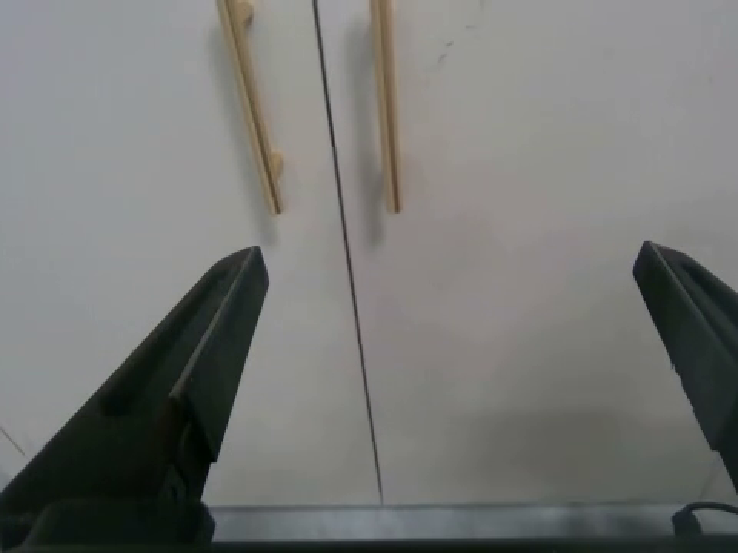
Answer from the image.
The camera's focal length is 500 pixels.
**Question:** Tell me which of the point at (363, 530) and the point at (611, 421) is more distant from the lens.
**Answer:** The point at (363, 530)

**Question:** Give me the range from the camera to the point at (408, 105). Use cm.
**Answer:** 28.8 cm

**Question:** What's the z-distance of the point at (228, 92) from the camera in cm?
**Answer:** 28.9 cm

**Question:** Where along the depth axis is the point at (715, 228), counting from the camera in cm?
**Answer:** 33.0 cm

**Question:** How far into the scene is the point at (39, 404), counting from the camera in cm?
**Answer:** 48.3 cm

**Question:** Taking 20 cm as the threshold, is the point at (205, 80) beyond it from the camera? Reply YES or NO.
**Answer:** YES

